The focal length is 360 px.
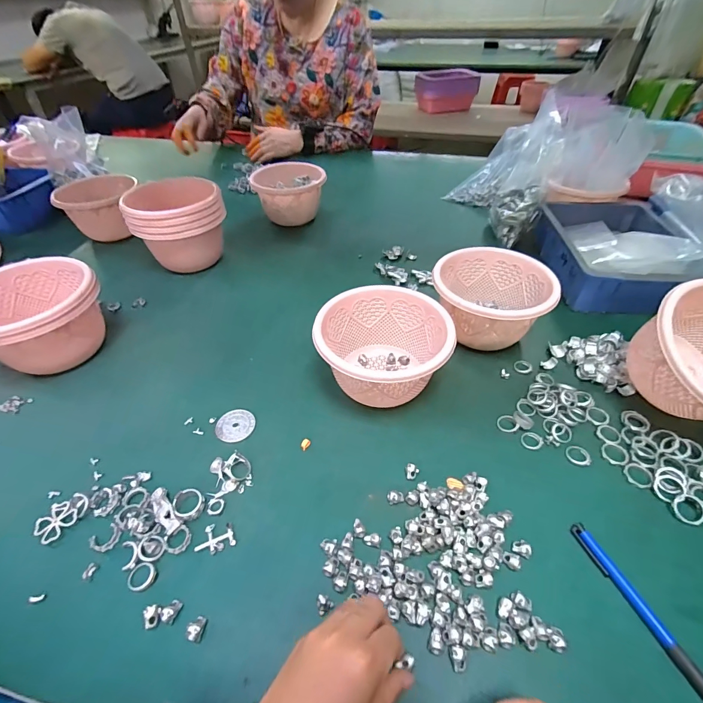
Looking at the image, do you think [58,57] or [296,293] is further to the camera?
[58,57]

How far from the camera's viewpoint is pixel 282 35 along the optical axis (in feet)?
3.25

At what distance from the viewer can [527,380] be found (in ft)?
1.45

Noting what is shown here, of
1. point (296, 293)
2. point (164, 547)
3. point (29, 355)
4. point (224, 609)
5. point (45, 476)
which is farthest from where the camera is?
point (296, 293)

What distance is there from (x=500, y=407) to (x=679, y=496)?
169mm

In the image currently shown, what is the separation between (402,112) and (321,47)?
4.055 feet

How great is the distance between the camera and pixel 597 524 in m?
0.33

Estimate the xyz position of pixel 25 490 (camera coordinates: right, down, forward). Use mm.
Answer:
(-322, 137, 359)

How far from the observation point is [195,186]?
0.59 meters

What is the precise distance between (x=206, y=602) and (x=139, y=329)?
1.303ft

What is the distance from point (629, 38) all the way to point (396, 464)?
1.76 m

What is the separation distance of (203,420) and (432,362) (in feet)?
0.87

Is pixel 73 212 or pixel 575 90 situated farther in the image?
pixel 575 90

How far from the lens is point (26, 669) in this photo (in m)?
0.26

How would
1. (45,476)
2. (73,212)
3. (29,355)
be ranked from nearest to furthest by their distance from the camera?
1. (45,476)
2. (29,355)
3. (73,212)

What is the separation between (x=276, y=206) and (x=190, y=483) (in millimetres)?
534

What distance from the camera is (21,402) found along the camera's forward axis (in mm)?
439

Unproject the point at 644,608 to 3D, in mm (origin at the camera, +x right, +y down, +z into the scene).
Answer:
(222, 194, 275)

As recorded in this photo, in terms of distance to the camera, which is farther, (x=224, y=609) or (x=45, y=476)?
(x=45, y=476)

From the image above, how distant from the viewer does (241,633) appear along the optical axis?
0.28 metres

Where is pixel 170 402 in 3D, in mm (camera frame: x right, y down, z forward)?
(-219, 62, 441)

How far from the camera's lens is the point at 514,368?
0.46 m

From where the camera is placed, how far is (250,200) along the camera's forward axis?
86.0 centimetres
